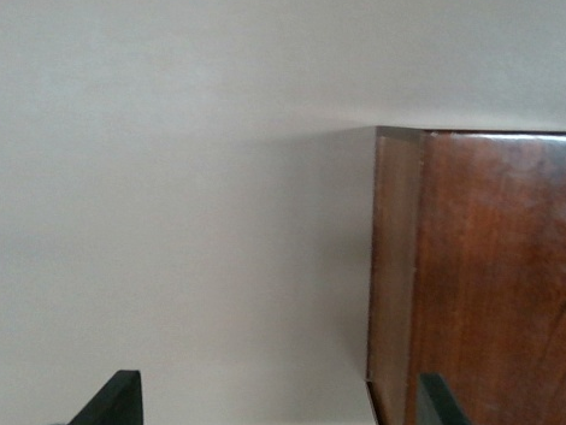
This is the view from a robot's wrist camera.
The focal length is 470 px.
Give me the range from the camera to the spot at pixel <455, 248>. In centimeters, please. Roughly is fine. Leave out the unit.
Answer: 37
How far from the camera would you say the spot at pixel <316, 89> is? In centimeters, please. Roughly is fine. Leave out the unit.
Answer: 56
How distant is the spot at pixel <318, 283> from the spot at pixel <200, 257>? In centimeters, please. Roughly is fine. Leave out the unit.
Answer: 16
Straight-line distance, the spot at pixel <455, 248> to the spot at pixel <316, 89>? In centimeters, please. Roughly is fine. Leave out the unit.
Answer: 27
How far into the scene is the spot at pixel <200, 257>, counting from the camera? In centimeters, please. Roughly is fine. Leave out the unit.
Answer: 60
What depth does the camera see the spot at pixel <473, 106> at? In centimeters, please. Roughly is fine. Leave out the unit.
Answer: 56
